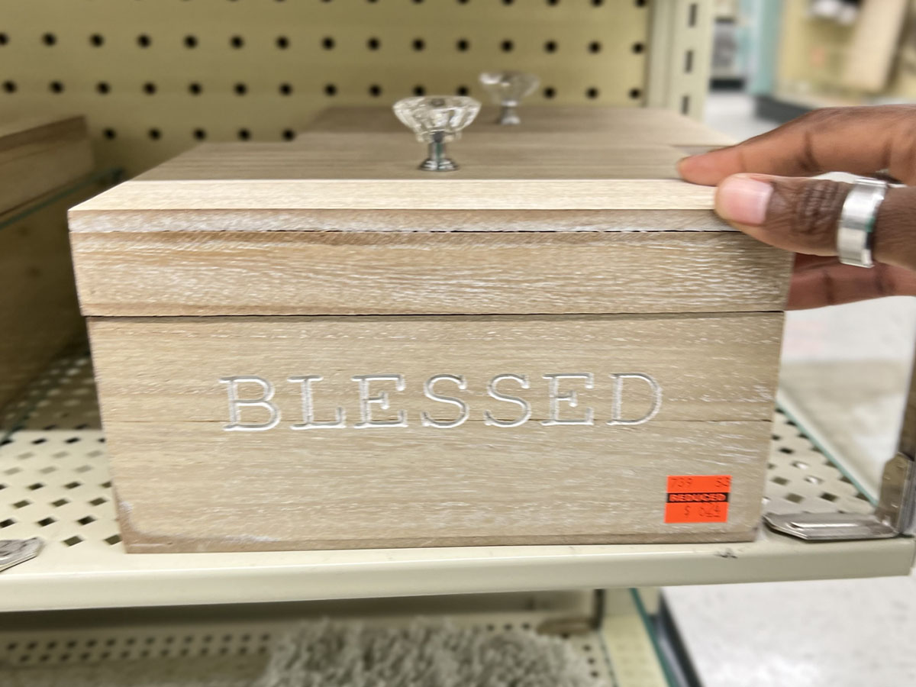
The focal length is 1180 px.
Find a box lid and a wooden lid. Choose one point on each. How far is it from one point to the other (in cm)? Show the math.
Box lid: pixel (416, 234), depth: about 31.3 cm
Wooden lid: pixel (408, 185), depth: about 33.3 cm
Difference across the image: about 1.6 cm
Depth difference = 33.3 - 31.3 = 2.0 cm
Total distance = sqrt(difference across the image^2 + depth difference^2) = sqrt(1.6^2 + 2.0^2) = 2.6 cm
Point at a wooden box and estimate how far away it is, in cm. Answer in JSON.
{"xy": [427, 345], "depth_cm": 32.7}
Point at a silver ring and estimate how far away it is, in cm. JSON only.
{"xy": [859, 221], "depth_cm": 30.2}
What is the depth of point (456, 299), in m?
0.321
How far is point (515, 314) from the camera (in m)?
0.324
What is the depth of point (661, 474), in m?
0.341
